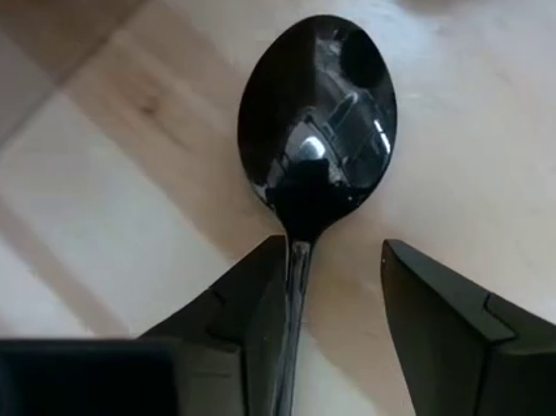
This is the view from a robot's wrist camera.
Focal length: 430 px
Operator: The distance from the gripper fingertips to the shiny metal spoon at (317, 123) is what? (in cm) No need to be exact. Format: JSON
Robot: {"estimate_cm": 3}
